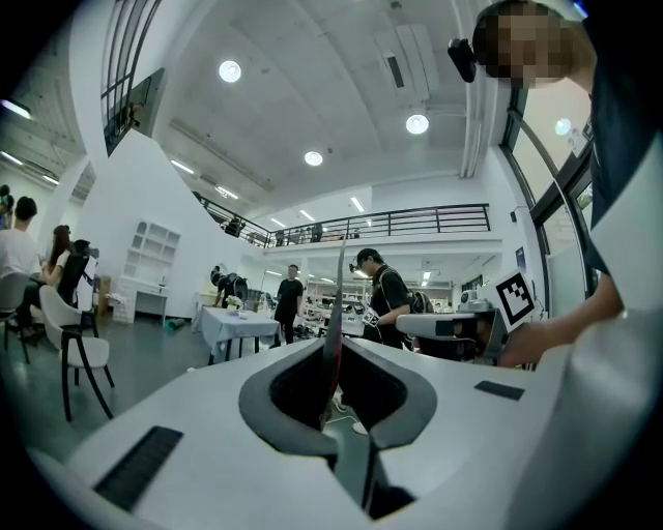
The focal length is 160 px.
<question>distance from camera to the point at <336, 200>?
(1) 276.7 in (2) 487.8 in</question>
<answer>(1)</answer>
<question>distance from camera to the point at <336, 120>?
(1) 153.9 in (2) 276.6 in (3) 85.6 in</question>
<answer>(1)</answer>
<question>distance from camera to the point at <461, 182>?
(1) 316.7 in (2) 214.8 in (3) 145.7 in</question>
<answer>(3)</answer>
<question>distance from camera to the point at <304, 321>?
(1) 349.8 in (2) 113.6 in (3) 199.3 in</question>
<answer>(3)</answer>
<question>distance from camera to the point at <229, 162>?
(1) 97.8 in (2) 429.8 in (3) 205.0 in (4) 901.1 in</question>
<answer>(3)</answer>
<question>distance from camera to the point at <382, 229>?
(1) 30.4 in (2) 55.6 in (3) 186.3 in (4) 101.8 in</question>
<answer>(3)</answer>
